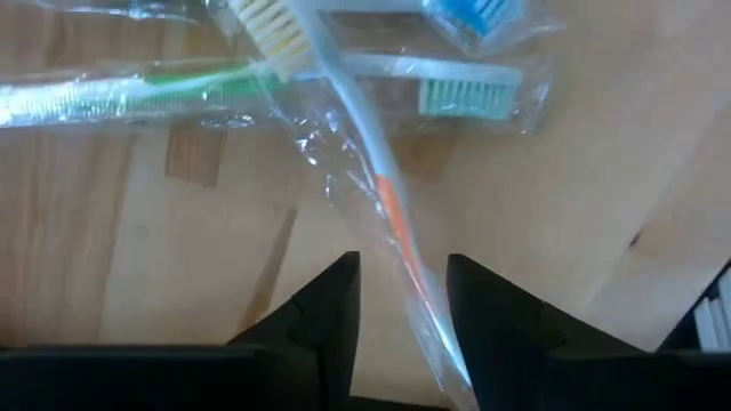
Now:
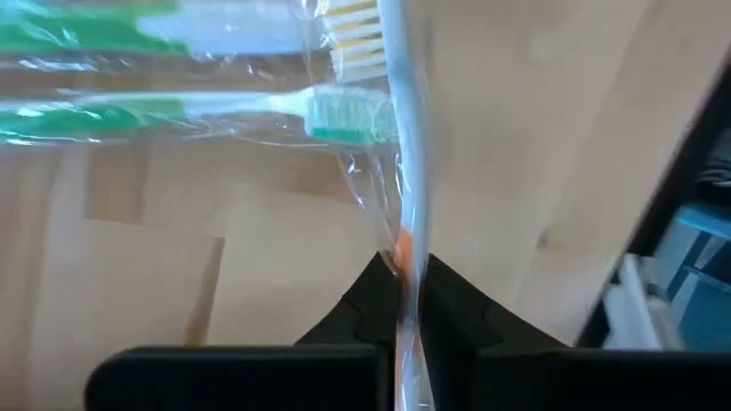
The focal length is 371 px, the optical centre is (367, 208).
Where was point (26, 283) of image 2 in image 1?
[110, 237]
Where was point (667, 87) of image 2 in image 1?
out of view
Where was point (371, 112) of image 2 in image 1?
[466, 85]
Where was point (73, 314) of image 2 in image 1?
[148, 272]
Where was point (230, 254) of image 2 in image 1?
[301, 226]
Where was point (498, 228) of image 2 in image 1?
[585, 224]
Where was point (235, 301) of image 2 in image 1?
[302, 275]
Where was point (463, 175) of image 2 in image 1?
[555, 162]
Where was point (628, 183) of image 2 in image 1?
out of view
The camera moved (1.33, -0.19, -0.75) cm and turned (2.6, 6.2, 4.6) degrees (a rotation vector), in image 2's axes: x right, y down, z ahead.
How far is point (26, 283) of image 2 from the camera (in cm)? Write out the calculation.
Match in image 1: (110, 237)
Lens distortion: small
Corrected for the turn = (110, 237) rotated by (-2.6, -6.2, -4.6) degrees = (48, 282)
Shift in x = 48 - 26 = 22 px
Pixels from centre = 48 - 367 = -319 px
Depth = (focal length * move right - pixels from centre * move ahead) / shift = (371 * 1.33 - (-319) * (-0.75)) / 22 = (493.43 - 239.25) / 22 = 254.18 / 22 = 11.6 cm
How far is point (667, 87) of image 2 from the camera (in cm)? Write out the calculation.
Match in image 1: out of view, so can't triangulate
Estimated depth ~ 15.5 cm
